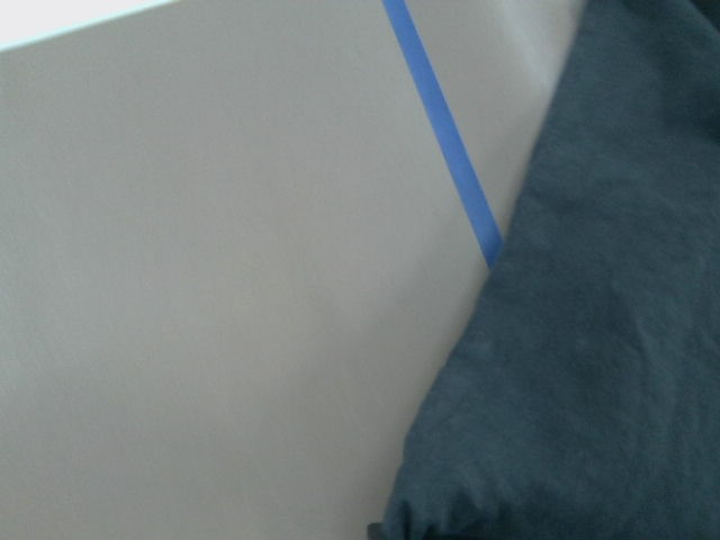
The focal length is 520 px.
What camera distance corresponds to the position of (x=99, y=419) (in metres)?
0.230

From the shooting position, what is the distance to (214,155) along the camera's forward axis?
255 mm

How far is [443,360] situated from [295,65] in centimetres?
16.2

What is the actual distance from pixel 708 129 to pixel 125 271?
0.892 feet

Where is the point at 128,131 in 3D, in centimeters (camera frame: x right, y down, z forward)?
(-11.7, -7.2, 26.3)

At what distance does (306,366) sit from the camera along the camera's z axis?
0.224 m

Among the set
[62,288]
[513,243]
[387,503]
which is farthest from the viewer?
[62,288]

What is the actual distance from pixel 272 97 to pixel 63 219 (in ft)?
0.392

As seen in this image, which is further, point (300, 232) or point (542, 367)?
point (300, 232)

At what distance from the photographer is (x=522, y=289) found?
0.221 metres

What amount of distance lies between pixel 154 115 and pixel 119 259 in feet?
0.247

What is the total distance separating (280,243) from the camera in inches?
9.47

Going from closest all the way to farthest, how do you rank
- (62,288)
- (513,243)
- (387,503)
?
(387,503) < (513,243) < (62,288)

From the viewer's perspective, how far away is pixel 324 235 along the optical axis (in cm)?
23.9

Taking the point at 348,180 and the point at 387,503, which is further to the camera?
the point at 348,180

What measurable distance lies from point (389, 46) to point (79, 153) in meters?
0.165

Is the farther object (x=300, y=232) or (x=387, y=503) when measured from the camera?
(x=300, y=232)

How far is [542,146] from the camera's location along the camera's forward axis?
23.6cm

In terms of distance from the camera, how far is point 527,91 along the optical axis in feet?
0.803

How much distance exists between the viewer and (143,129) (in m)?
0.263

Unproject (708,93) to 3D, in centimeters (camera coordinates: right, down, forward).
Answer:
(15.5, -8.0, 23.3)

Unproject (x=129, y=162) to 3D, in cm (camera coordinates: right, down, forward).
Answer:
(-11.4, -5.5, 26.0)

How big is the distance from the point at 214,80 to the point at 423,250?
0.455 feet
